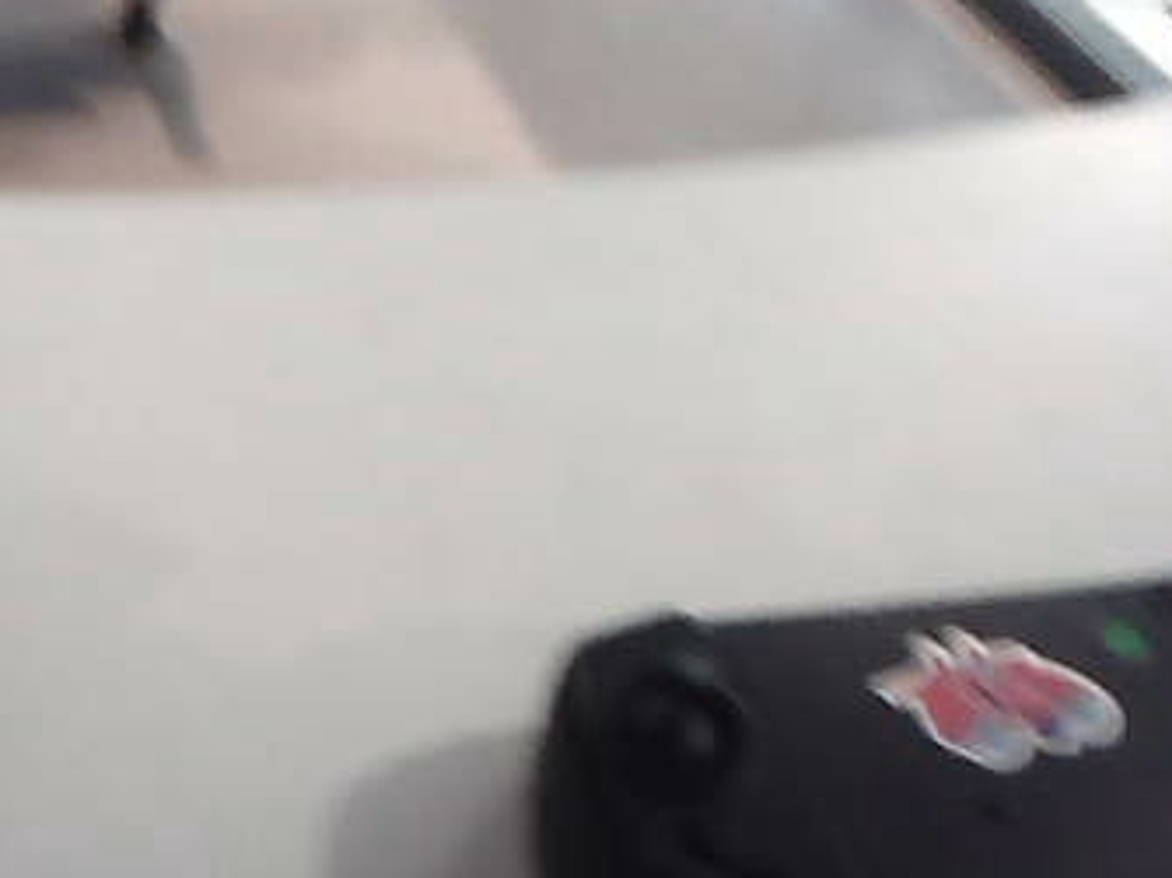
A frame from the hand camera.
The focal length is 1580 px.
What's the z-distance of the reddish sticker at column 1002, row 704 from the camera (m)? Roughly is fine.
0.34 meters
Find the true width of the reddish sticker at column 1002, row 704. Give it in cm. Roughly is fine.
4 centimeters
